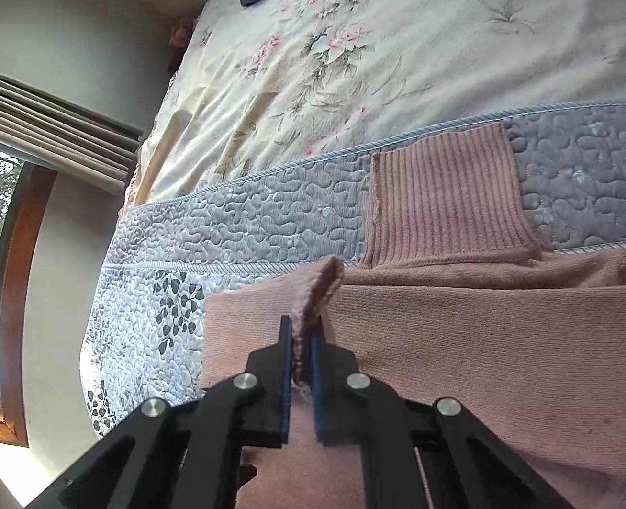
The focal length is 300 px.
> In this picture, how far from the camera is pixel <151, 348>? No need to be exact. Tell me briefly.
50 cm from the camera.
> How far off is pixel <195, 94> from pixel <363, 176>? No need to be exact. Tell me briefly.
Approximately 61 cm.
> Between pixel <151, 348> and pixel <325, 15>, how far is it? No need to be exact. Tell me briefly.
78 cm or so.
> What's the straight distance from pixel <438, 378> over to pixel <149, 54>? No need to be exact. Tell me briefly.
Best guess: 200 cm.
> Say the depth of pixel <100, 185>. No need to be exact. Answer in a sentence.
Pixel <100, 185> sits about 106 cm away.
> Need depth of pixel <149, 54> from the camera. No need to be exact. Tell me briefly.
126 cm or so.
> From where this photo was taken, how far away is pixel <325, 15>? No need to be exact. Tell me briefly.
Around 47 cm.
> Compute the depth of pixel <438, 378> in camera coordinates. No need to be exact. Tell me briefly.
Roughly 23 cm.
